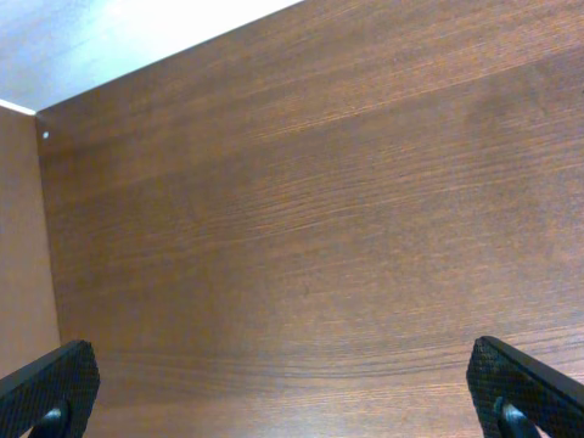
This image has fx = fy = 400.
Input: How much farther off is the spot at x=158, y=246 than the spot at x=483, y=39? Reply in plain English.
Output: With the spot at x=483, y=39 set to zero depth, the spot at x=158, y=246 sits at 10.6 centimetres.
Input: For this image, determine the depth of the spot at x=298, y=168. Reply in plain English.
Output: The spot at x=298, y=168 appears at a camera distance of 43.9 centimetres.
Input: Measure how far the spot at x=483, y=39 and the spot at x=436, y=226 are from each other. Reply in plain English.
Output: The estimated distance from the spot at x=436, y=226 to the spot at x=483, y=39 is 18.9 centimetres.
Input: Please tell me the depth of the spot at x=358, y=257 as seen from the camera. Reply in plain English.
Output: From the lens, the spot at x=358, y=257 is about 41.2 centimetres away.
Input: I'd like the distance from the camera to the spot at x=158, y=84. Reply in plain English.
Output: Seen from the camera, the spot at x=158, y=84 lies at a depth of 50.8 centimetres.
Input: I'd like the distance from the camera to the spot at x=436, y=226. Reply in plain English.
Output: The camera sees the spot at x=436, y=226 at a depth of 38.9 centimetres.
